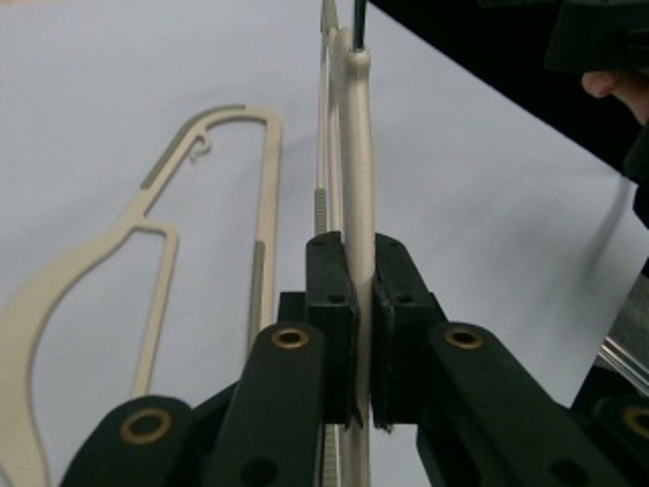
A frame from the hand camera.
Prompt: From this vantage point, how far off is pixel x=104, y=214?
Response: Roughly 247 millimetres.

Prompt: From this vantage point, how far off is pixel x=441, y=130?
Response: Roughly 421 millimetres.

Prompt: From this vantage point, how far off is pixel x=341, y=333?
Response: Roughly 70 millimetres.

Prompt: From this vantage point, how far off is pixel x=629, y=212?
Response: Roughly 428 millimetres.

